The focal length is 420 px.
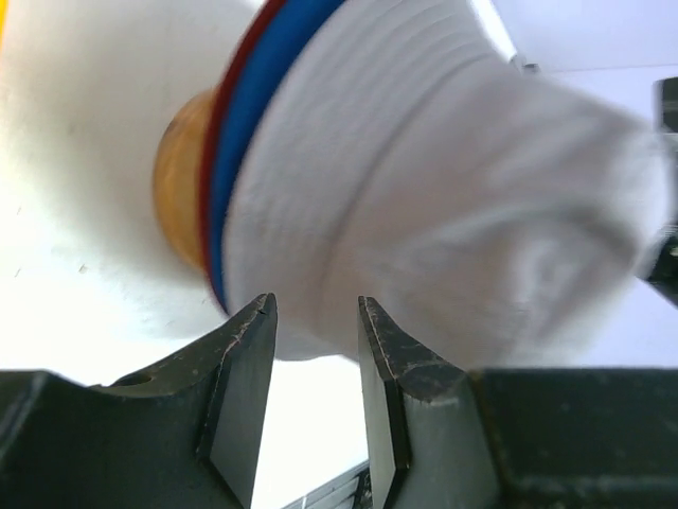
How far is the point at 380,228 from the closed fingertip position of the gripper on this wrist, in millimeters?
45

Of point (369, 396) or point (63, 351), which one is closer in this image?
point (369, 396)

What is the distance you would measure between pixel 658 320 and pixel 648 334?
29 mm

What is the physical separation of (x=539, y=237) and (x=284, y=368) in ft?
1.031

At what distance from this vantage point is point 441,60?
173mm

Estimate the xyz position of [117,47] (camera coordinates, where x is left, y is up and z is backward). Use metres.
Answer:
(0.125, 0.123, -0.240)

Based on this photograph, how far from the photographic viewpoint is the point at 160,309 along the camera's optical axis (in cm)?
29.7

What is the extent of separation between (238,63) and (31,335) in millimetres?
198

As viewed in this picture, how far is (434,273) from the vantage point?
0.167 meters

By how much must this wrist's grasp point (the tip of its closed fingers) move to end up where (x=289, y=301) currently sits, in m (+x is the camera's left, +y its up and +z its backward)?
(0.014, -0.004, -0.047)

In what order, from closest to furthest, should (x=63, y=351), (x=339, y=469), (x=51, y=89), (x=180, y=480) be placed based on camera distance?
(x=180, y=480), (x=51, y=89), (x=63, y=351), (x=339, y=469)

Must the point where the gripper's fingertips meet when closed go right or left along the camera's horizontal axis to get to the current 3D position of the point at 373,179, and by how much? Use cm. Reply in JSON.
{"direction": "right", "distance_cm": 2.3}

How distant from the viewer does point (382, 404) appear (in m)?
0.076

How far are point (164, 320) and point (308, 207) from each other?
180 millimetres

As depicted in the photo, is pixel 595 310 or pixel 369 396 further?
pixel 595 310

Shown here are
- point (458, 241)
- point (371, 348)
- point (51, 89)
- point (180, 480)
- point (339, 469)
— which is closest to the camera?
point (180, 480)

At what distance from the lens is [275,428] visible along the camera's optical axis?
0.429m

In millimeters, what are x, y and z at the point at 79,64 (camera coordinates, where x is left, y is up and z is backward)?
(139, 108, -228)

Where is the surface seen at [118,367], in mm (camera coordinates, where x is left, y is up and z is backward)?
(145, -74, -281)

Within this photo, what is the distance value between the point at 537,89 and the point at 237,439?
16.7 cm

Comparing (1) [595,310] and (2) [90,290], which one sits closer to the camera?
(1) [595,310]

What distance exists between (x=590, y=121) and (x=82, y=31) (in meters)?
0.255

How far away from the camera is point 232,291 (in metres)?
0.196

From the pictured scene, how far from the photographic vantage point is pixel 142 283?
28.2 centimetres

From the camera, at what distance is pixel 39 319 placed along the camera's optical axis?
0.238 metres

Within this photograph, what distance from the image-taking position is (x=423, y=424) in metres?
0.047

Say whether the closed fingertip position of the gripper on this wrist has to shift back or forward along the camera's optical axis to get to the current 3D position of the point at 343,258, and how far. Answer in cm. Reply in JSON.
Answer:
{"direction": "forward", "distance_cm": 2.9}
